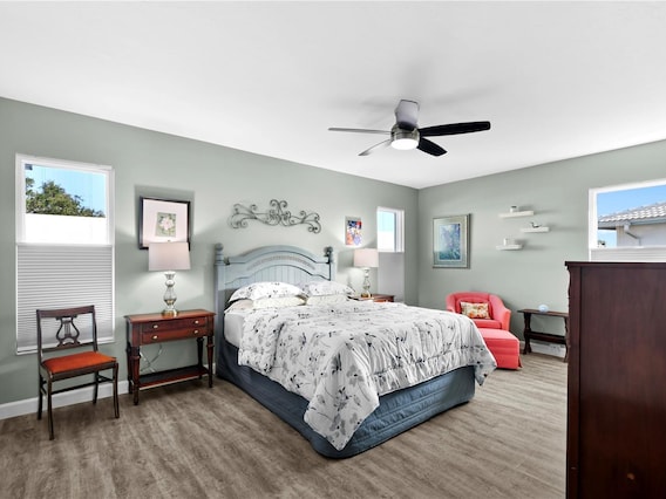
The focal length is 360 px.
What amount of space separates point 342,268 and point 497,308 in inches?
94.4

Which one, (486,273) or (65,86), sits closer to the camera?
(65,86)

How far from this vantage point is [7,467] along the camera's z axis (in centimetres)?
236

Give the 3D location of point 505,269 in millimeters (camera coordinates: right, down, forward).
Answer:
(2735, 323, 5609)

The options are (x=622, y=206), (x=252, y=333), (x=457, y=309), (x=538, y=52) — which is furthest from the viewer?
(x=457, y=309)

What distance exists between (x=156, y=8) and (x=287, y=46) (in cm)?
78

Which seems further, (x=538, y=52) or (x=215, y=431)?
(x=215, y=431)

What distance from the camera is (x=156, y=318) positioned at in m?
3.54

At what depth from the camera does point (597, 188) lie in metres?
4.65

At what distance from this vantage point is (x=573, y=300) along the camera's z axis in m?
1.35

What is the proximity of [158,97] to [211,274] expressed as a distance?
2024 millimetres

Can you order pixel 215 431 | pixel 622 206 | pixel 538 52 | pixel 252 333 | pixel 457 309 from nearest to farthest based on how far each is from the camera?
pixel 538 52 → pixel 215 431 → pixel 252 333 → pixel 622 206 → pixel 457 309

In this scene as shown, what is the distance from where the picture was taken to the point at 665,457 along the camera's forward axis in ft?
3.76

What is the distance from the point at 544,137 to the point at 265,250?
361 centimetres

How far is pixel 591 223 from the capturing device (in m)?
4.72

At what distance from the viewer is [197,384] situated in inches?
154

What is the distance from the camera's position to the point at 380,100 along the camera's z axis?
312 centimetres

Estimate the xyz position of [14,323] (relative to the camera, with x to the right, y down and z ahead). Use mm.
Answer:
(-2817, 658, 3185)

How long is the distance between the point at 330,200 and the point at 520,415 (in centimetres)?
372

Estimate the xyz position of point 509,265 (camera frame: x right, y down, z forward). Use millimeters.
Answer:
(2770, 247, 5566)

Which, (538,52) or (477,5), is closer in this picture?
(477,5)

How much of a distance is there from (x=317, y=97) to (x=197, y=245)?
2240 millimetres

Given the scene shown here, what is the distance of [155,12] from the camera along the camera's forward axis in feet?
6.72
